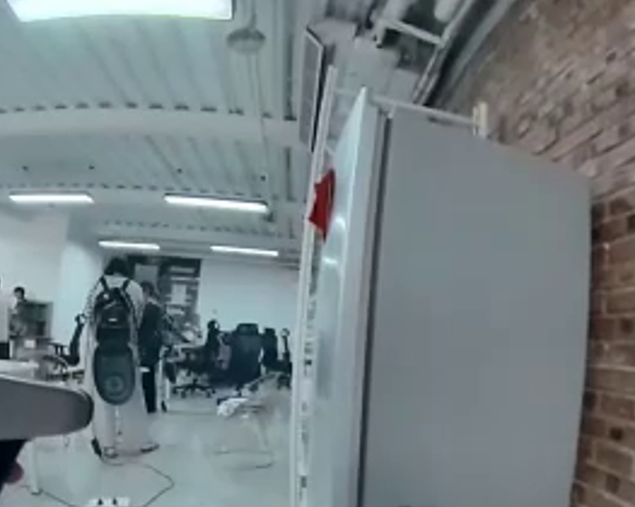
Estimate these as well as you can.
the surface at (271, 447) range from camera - 3.0 meters
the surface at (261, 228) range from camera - 4.5 meters
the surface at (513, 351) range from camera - 0.6 meters
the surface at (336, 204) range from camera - 0.8 meters
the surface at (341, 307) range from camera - 0.6 meters
